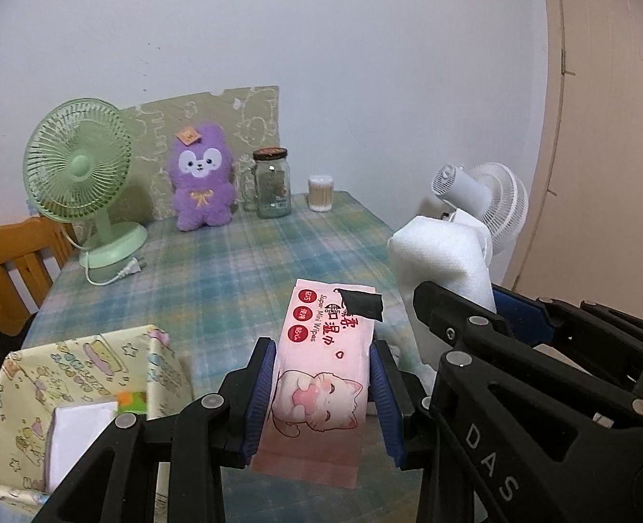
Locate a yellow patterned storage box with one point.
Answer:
[75,389]

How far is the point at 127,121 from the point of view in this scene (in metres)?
0.49

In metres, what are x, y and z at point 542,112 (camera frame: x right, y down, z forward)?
(0.895, -0.611, 0.839)

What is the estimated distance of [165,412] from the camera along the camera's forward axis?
0.534 feet

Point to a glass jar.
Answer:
(271, 183)

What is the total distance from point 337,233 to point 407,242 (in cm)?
43.9

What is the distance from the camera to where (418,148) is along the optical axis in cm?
79.2

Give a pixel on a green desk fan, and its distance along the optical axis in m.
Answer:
[80,173], 0.341 m

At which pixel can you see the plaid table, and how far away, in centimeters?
(219, 269), 45.9 centimeters

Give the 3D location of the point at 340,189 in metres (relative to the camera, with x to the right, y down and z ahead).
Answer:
(0.050, -0.194, 0.777)

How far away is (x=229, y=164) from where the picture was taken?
58.6cm

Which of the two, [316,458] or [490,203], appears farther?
[490,203]

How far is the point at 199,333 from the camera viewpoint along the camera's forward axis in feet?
1.12

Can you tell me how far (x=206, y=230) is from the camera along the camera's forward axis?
579mm

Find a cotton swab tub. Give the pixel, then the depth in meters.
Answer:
(320, 192), 0.629 meters

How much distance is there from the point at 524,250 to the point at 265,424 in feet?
4.51

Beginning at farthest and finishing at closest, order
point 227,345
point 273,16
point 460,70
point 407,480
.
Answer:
point 460,70 → point 273,16 → point 227,345 → point 407,480

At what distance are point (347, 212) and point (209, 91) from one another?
0.42 m

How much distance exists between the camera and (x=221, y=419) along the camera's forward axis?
70mm

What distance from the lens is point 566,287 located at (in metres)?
0.90

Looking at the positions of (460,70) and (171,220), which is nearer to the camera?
(171,220)

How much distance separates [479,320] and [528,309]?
3.7 centimetres

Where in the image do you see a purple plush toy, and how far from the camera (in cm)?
[202, 183], 54.7 cm
